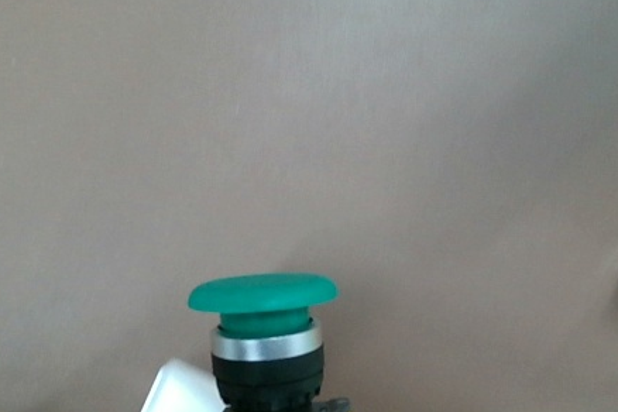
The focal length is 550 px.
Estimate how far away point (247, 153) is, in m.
0.32
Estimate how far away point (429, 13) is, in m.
0.31
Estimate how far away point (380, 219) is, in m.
0.33
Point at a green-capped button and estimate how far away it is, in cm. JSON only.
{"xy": [260, 305], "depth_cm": 13.4}
